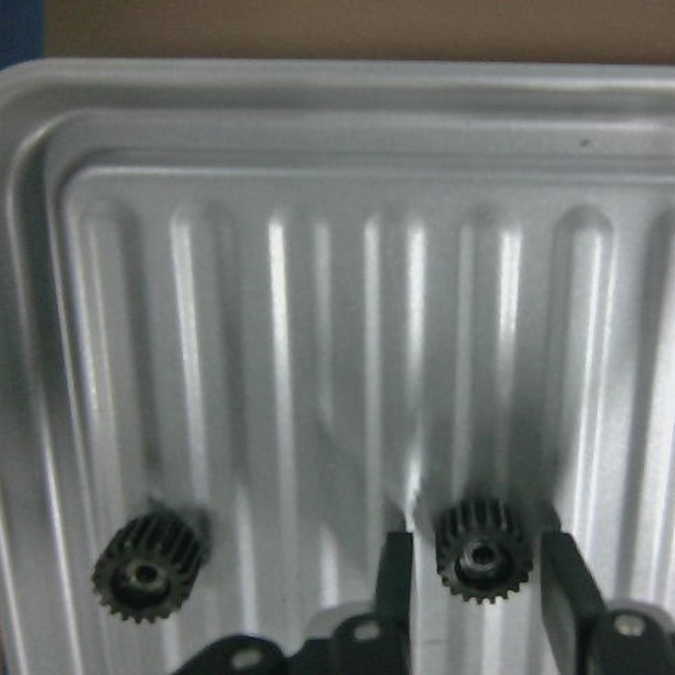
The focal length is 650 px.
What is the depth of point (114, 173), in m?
0.135
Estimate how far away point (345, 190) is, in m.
0.136
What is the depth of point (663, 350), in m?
0.143
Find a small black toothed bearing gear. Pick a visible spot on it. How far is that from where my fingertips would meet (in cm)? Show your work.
Where the fingertips would meet: at (477, 573), depth ~ 16.0 cm
Small black toothed bearing gear: at (484, 551), depth ~ 14.7 cm
Ahead = object depth - fingertip depth = 14.7 - 16.0 = -1.3 cm
Right of the fingertips ~ 0.1 cm
Down from the fingertips ~ -1.0 cm
Distance = sqrt(ahead**2 + right**2 + down**2) = sqrt((-1.3)**2 + 0.1**2 + (-1.0)**2) = 1.6 cm
